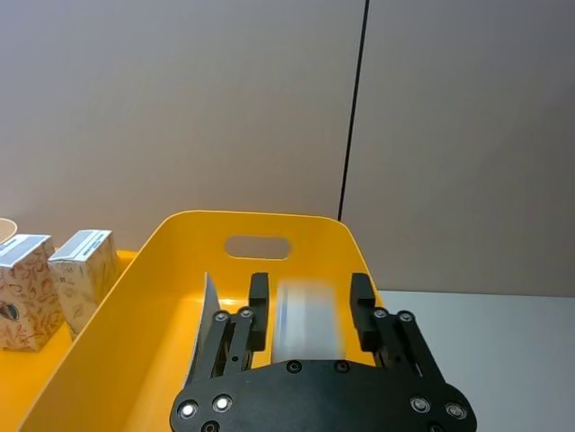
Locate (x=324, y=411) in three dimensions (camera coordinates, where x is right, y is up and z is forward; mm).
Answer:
(11, -59, 106)

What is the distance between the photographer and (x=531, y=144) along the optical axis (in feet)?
1.341

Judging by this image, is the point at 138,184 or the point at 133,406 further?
the point at 138,184

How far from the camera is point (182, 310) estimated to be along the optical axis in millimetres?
416

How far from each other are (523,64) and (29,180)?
1.891ft

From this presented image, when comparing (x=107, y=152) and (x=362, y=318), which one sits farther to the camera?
(x=107, y=152)

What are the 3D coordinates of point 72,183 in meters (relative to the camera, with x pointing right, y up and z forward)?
(-0.261, 0.040, 0.422)

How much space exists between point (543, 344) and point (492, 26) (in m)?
0.358

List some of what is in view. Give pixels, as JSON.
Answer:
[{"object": "blurred white tube", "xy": [306, 314]}]

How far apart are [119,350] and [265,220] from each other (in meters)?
0.201

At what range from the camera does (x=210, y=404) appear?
0.110 metres

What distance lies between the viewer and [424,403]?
0.109 m

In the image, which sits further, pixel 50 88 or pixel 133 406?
pixel 50 88

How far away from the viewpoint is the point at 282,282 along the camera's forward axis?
43.5cm

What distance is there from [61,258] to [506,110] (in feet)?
1.586

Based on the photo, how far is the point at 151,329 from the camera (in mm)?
339

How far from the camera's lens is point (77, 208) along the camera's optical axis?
0.435 meters

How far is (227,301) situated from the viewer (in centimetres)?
43.5
